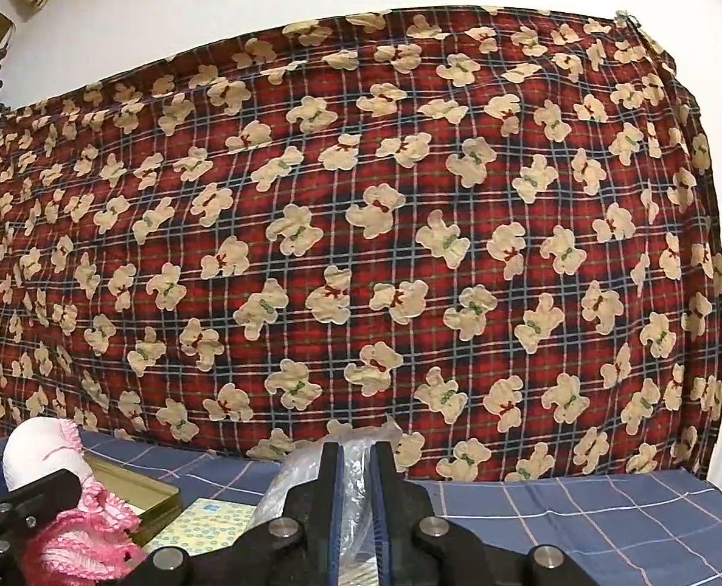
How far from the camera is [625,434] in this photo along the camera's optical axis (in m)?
0.436

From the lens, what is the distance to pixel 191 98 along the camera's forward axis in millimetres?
532

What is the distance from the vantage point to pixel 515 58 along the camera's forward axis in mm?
524

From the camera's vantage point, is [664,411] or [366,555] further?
[664,411]

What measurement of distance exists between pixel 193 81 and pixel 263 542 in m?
0.748

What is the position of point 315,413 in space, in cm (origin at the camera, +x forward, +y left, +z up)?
(48.3, 6.1, -16.2)

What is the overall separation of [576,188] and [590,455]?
40.2 cm

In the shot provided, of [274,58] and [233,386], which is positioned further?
[274,58]

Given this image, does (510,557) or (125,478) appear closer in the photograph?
(510,557)

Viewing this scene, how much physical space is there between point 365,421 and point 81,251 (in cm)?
57.0

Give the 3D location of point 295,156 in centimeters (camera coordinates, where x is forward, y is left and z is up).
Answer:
(52.2, 9.3, 20.4)

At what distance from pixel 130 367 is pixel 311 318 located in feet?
1.015

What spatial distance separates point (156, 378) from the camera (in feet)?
1.638

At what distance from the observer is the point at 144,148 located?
56.1 cm

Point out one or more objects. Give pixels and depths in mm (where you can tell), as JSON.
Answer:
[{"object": "blue checked cover", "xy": [622, 534], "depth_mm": 265}, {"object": "patterned tissue box", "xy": [202, 525], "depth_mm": 215}, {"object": "clear crinkly plastic bag", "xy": [348, 486]}]

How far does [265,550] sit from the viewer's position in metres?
0.058

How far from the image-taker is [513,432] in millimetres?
466

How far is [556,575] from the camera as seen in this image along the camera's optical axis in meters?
0.047
